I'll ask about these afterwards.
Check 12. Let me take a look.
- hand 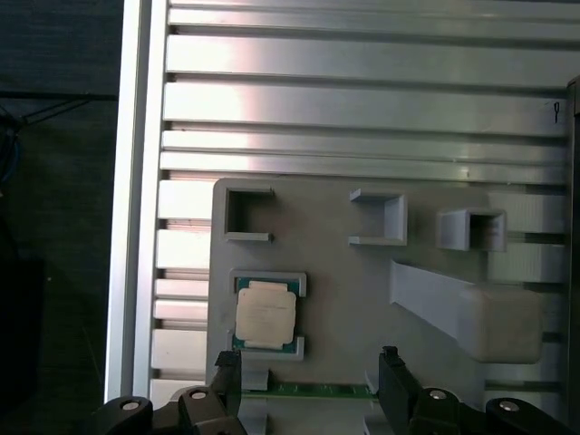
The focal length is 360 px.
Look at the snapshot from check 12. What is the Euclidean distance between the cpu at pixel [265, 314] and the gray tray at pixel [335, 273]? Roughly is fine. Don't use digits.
Six centimetres.
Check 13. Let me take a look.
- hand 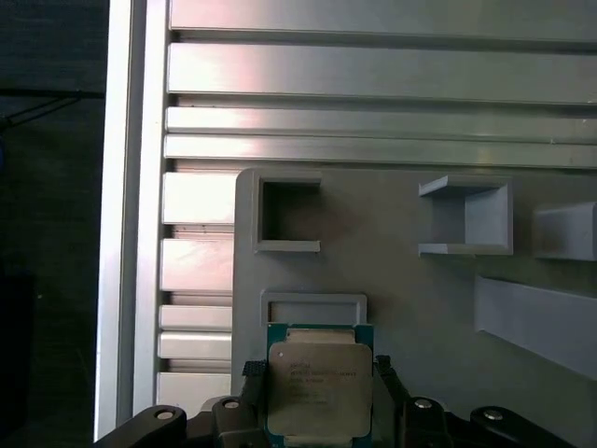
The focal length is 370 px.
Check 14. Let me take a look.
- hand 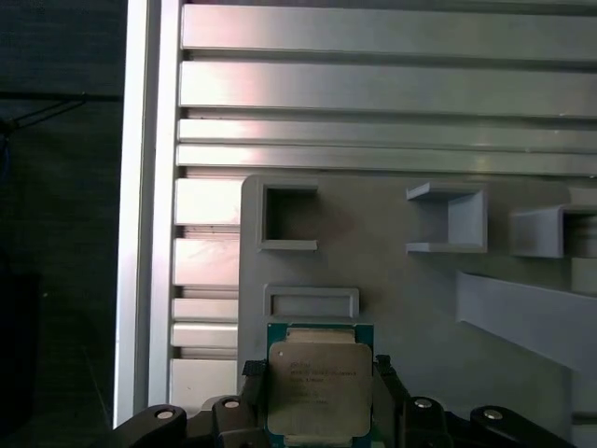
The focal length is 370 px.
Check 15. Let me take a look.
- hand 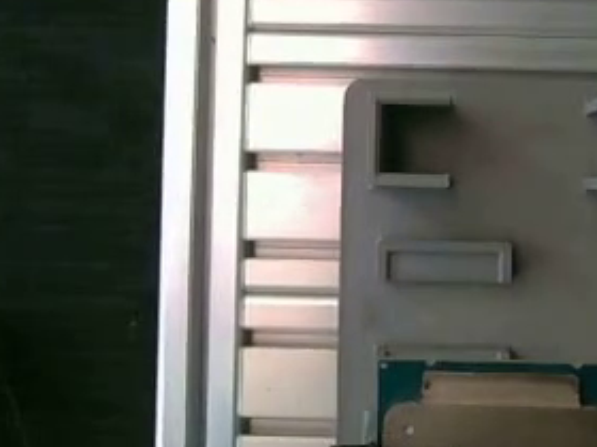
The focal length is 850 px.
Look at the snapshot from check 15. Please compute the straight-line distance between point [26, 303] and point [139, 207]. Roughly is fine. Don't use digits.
Twenty-two centimetres.
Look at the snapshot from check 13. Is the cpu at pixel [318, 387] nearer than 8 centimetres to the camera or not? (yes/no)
No.
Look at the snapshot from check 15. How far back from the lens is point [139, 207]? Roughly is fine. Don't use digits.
One hundred thirty centimetres.
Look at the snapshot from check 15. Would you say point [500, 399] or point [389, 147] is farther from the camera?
Point [389, 147].
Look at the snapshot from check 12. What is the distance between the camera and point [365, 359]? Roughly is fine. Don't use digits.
Twenty-eight centimetres.
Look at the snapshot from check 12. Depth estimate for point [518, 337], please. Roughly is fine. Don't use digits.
Fourteen centimetres.
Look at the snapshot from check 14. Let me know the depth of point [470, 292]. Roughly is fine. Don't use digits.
Twenty-three centimetres.
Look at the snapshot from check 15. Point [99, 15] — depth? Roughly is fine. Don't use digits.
One hundred thirty centimetres.
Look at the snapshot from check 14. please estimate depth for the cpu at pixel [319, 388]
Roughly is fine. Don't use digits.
Fifteen centimetres.
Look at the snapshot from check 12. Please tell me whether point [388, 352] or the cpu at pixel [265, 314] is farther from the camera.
The cpu at pixel [265, 314].
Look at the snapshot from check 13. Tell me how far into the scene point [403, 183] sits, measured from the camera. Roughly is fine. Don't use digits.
Twenty-two centimetres.
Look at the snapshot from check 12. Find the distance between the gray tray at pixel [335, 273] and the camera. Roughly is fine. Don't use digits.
Twenty-eight centimetres.
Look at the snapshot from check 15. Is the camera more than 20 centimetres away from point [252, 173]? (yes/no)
Yes.
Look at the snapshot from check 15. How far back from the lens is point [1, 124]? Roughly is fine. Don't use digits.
One hundred thirty-three centimetres.
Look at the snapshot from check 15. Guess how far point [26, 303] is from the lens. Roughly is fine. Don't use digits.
One hundred thirty-three centimetres.
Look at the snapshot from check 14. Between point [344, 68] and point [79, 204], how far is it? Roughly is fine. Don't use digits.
One hundred ten centimetres.
